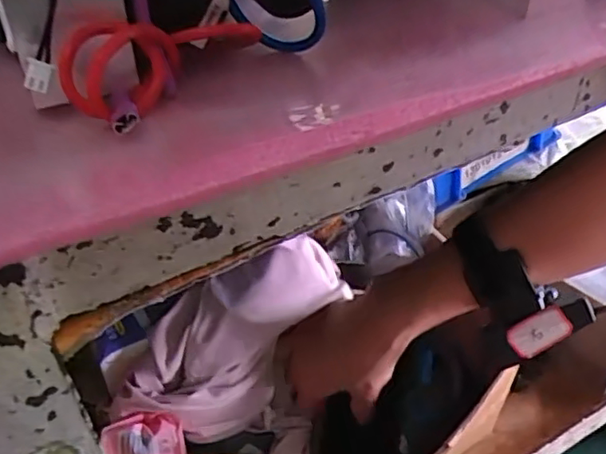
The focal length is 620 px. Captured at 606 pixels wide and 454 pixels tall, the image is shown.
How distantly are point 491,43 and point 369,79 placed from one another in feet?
0.194

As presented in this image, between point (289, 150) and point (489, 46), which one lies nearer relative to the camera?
point (289, 150)

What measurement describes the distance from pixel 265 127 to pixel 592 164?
0.769 ft

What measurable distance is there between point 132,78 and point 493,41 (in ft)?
0.428

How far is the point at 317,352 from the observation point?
46.6 cm

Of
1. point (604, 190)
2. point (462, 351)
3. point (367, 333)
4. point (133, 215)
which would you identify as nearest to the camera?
point (133, 215)

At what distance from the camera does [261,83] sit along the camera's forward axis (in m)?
0.201

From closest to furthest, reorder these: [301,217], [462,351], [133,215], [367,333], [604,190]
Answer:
[133,215] → [301,217] → [604,190] → [367,333] → [462,351]

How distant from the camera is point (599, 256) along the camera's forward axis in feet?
1.172

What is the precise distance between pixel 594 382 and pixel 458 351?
0.135m

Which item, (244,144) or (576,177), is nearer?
(244,144)

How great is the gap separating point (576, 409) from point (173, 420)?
377 mm

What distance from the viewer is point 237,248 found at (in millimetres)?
203

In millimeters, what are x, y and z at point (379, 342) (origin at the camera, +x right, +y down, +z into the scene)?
(52, 79, 425)

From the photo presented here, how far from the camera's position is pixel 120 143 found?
17.0cm

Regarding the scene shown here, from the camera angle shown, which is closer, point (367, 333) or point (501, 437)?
point (367, 333)

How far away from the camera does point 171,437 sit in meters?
0.451

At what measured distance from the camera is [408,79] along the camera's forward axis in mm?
202

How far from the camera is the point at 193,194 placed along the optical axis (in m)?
0.156

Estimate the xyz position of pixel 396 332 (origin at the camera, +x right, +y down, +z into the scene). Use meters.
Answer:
(0.062, 0.070, 0.416)

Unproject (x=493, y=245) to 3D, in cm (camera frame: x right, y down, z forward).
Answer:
(11.7, 1.1, 38.3)

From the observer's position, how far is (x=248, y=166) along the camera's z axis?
164mm

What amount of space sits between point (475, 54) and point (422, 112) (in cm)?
5.4
